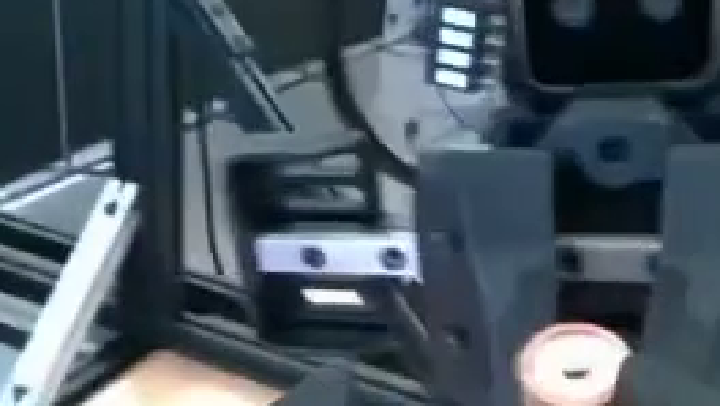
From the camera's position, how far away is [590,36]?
18.4cm

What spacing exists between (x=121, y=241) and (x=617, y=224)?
393 millimetres

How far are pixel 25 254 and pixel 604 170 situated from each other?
0.547 meters

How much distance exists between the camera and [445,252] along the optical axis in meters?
0.168

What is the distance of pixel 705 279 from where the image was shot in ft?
0.489

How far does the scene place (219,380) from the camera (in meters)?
0.538

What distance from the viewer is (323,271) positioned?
20.4 cm

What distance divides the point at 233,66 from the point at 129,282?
0.155 m

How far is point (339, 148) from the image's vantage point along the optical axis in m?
0.204

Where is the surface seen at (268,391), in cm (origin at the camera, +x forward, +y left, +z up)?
(53.2, 5.5, -11.5)

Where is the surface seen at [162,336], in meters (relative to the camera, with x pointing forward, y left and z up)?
(0.562, 0.125, -0.085)

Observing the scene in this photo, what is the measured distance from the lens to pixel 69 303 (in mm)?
505

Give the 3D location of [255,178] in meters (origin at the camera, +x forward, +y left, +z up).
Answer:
(0.209, 0.024, 0.005)

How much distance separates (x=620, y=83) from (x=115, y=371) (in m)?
0.426

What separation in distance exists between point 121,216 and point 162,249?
3.4 cm

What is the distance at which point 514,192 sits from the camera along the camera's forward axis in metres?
0.166

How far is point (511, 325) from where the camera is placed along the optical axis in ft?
0.508

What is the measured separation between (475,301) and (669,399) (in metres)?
0.073
